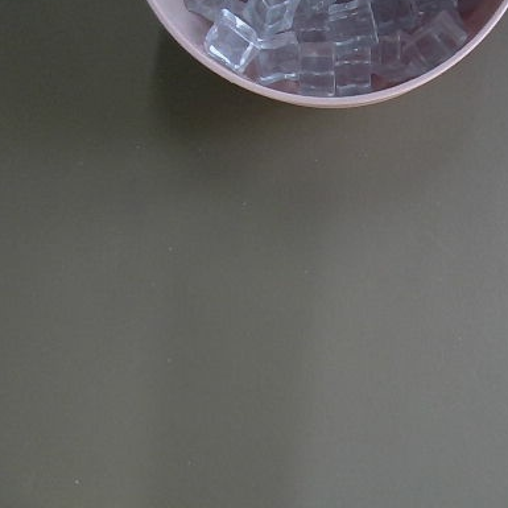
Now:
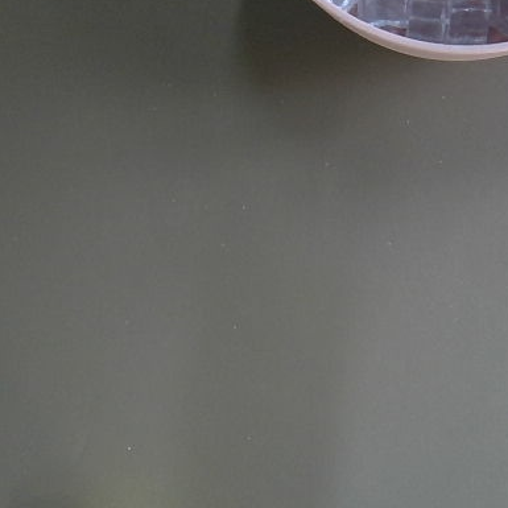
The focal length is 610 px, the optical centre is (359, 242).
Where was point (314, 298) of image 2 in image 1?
[241, 328]
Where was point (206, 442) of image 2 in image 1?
[149, 471]
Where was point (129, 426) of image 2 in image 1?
[76, 462]
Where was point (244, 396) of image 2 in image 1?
[182, 424]
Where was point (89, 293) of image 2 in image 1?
[30, 339]
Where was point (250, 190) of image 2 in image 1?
[175, 232]
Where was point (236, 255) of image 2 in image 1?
[167, 293]
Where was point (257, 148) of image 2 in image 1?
[180, 193]
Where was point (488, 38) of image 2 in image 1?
[373, 85]
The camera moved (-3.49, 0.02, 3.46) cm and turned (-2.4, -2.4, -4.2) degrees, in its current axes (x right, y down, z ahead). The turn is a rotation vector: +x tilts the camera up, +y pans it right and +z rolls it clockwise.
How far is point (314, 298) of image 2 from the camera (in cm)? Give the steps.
In image 1: (241, 328)
Lens distortion: small
With the camera's turn undone = (241, 328) rotated by (2.4, 2.4, 4.2) degrees = (263, 294)
Shift in x = 263 − 314 = -51 px
Pixels from centre = 263 − 359 = -96 px
Depth = (focal length × move right − pixels from centre × move ahead) ÷ shift = (610 × (-3.49) − (-96) × 3.46) ÷ (-51) = (-2128.9 − (-332.16)) ÷ (-51) = -1796.74 ÷ (-51) = 35.2 cm
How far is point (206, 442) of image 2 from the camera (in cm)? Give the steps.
In image 1: (149, 471)
Lens distortion: small
With the camera's turn undone = (149, 471) rotated by (2.4, 2.4, 4.2) degrees = (165, 425)
Shift in x = 165 − 206 = -41 px
Pixels from centre = 165 − 359 = -194 px
Depth = (focal length × move right − pixels from centre × move ahead) ÷ shift = (610 × (-3.49) − (-194) × 3.46) ÷ (-41) = (-2128.9 − (-671.24)) ÷ (-41) = -1457.66 ÷ (-41) = 35.6 cm
